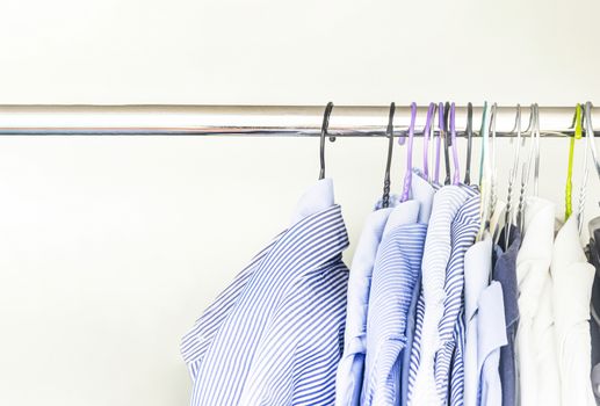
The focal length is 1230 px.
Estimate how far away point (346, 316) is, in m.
1.040
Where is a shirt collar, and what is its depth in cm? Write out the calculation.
Position in the image: (490, 321)
Edges: (479, 369), (494, 281)
Span in the image = √((494 - 479)² + (369 - 281)²) = 89 px
Real span ≈ 7.1 cm
Depth = focal length · real span / span in the image = 1230 · 7.1 / 89 = 98.1 cm
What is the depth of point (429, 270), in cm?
99.4
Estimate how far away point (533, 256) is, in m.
1.017
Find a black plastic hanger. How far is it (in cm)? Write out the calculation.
Position in the image: (389, 158)
Edges: (384, 208), (392, 102)
Span in the image = √((392 - 384)² + (208 - 102)²) = 106 px
Real span ≈ 9.4 cm
Depth = focal length · real span / span in the image = 1230 · 9.4 / 106 = 109.1 cm
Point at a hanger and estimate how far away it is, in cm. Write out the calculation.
Position in the image: (513, 176)
Edges: (505, 246), (520, 104)
Span in the image = √((520 - 505)² + (246 - 104)²) = 143 px
Real span ≈ 12.7 cm
Depth = focal length · real span / span in the image = 1230 · 12.7 / 143 = 109.2 cm
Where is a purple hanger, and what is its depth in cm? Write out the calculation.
Position in the image: (409, 156)
Edges: (405, 201), (413, 102)
Span in the image = √((413 - 405)² + (201 - 102)²) = 99 px
Real span ≈ 8.7 cm
Depth = focal length · real span / span in the image = 1230 · 8.7 / 99 = 108.1 cm
